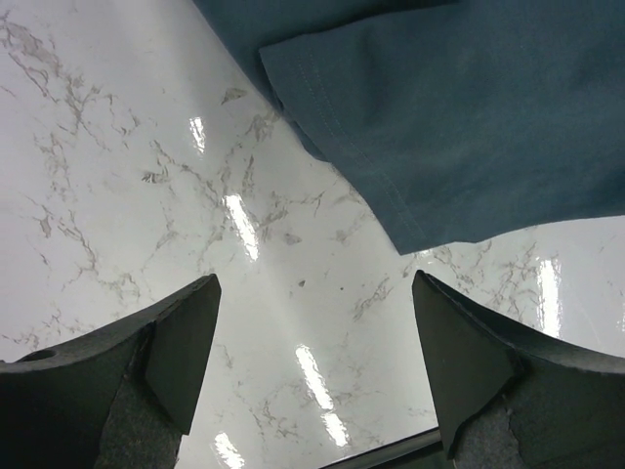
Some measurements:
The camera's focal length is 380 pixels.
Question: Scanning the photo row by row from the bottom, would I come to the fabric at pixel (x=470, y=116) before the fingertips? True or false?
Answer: False.

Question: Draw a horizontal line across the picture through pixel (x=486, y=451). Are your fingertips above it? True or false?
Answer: True.

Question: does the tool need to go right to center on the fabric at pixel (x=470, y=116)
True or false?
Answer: True.

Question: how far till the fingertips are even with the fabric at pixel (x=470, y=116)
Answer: 0.089 m.

